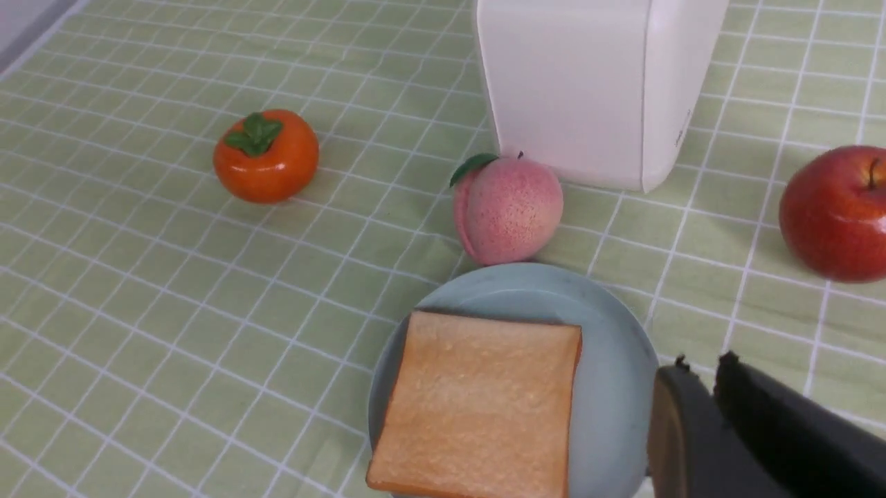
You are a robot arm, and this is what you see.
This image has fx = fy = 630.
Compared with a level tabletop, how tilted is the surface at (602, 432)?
1°
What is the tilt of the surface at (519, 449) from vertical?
85°
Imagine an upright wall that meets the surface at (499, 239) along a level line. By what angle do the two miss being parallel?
17°
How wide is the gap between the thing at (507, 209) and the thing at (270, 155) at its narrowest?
16.3cm
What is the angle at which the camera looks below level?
51°
